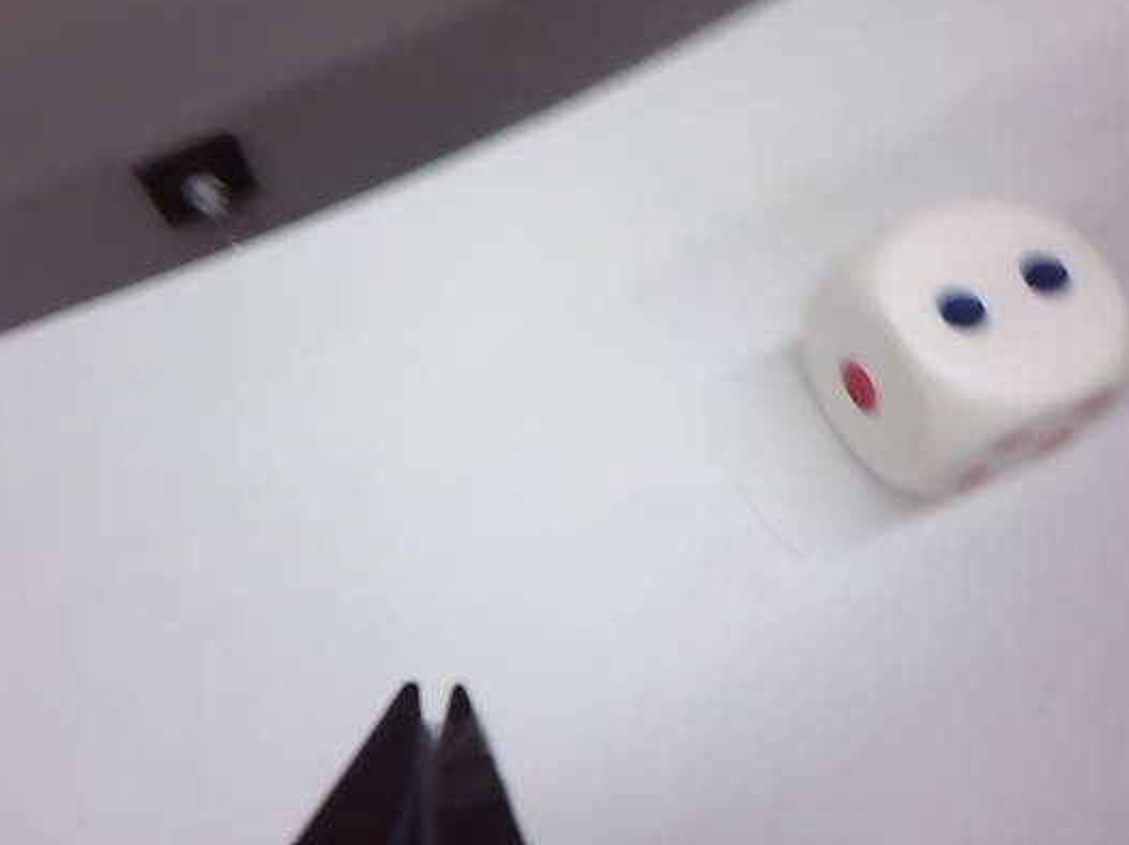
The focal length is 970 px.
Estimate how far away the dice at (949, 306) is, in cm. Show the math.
Real size ≈ 8.4 cm
Opposite edges: (903, 224), (1028, 448)
Apparent size = √((1028 − 903)² + (448 − 224)²) = 257 px
Depth = focal length × real size / apparent size = 970 × 8.4 / 257 = 31.7 cm
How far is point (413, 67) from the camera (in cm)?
88.0
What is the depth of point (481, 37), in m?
0.89
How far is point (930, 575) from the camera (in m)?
0.35
